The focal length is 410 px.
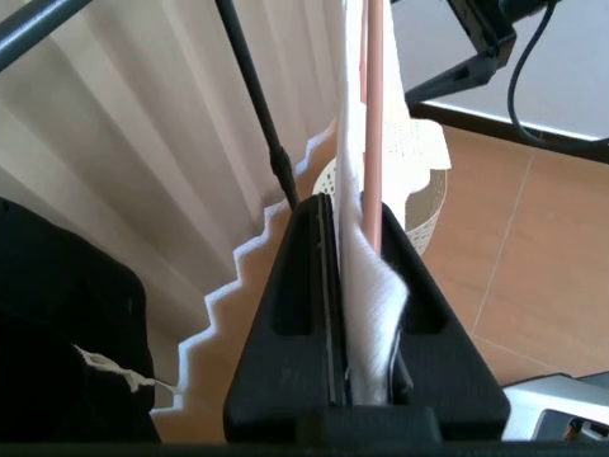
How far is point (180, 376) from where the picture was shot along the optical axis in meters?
1.300

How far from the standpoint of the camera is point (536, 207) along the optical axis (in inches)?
51.46

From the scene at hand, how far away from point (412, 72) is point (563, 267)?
0.807 meters

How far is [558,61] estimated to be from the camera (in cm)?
115.1

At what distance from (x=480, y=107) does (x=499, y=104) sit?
0.208 feet

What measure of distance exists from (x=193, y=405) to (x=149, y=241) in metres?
0.555

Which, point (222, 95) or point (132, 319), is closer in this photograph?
point (132, 319)

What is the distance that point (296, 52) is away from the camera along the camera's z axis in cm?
124.9

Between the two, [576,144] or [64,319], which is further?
[576,144]

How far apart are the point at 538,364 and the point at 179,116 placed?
1.094m

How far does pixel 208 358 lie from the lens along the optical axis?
1307mm

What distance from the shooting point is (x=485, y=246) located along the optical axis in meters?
1.285

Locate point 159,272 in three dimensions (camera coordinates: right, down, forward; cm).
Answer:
(-38.3, 11.4, 109.5)

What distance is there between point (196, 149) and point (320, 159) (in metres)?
0.652

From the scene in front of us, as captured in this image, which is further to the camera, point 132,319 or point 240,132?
point 240,132

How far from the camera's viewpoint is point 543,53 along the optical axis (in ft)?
3.810

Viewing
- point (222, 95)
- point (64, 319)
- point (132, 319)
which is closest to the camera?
point (64, 319)

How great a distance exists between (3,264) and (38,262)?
53 millimetres

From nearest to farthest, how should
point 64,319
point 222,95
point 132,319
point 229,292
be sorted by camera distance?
point 64,319, point 132,319, point 222,95, point 229,292

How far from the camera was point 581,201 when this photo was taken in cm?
127.8

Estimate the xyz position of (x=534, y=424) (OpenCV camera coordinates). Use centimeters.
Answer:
(50.0, 42.6, 88.5)

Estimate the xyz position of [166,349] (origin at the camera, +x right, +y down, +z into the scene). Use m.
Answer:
(-0.417, 0.367, 1.257)

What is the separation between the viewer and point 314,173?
155.8cm
